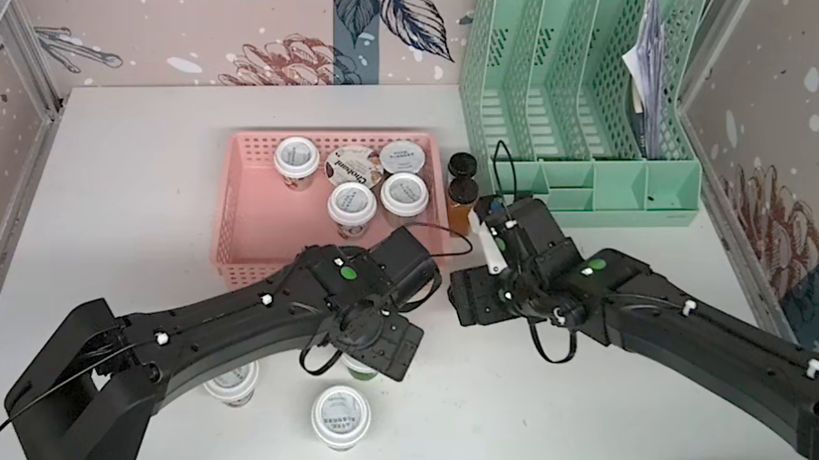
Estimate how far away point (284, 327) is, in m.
0.539
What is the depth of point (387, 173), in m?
1.036
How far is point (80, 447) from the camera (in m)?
0.441
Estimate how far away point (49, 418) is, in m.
0.465
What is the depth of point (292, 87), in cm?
126.4
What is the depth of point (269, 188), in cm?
108.8
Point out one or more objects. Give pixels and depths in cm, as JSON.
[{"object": "green foil-lid yogurt cup", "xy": [398, 157], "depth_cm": 106.3}, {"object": "green plastic file organizer", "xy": [570, 76], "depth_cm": 112.1}]
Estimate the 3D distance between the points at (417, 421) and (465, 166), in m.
0.379
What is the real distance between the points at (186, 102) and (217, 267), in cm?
41.1
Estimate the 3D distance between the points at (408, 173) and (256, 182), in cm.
26.0
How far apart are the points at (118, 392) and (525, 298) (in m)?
0.441
